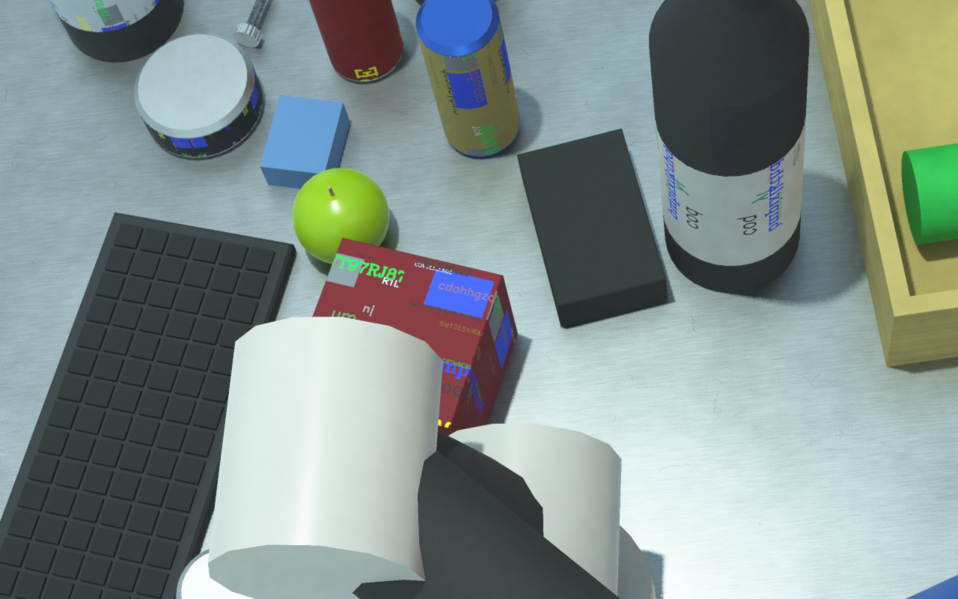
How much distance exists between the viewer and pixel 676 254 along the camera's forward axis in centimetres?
126.1

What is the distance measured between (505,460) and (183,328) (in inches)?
12.76

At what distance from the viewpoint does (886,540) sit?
118.5 cm

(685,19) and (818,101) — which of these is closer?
(685,19)

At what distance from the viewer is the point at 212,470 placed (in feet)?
4.082

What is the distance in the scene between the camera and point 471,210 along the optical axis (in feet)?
4.325

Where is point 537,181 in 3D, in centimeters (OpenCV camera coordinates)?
(3.9, -7.7, 128.5)

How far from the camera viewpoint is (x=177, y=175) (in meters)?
1.359

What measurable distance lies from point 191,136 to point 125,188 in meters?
0.066

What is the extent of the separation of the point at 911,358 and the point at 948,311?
0.066 metres

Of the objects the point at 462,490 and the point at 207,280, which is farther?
the point at 207,280

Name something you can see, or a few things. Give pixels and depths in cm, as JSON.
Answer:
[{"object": "bolt", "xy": [250, 29], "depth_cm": 138.2}, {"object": "keyboard", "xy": [137, 414], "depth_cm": 126.8}]

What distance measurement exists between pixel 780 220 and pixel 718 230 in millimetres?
40

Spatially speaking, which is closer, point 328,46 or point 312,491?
point 312,491

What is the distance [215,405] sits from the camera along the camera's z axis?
1260mm

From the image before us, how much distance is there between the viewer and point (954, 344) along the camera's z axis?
3.975 ft

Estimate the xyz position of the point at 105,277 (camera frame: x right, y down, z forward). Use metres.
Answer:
(-0.250, -0.015, 1.311)

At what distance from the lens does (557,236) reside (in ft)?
4.154
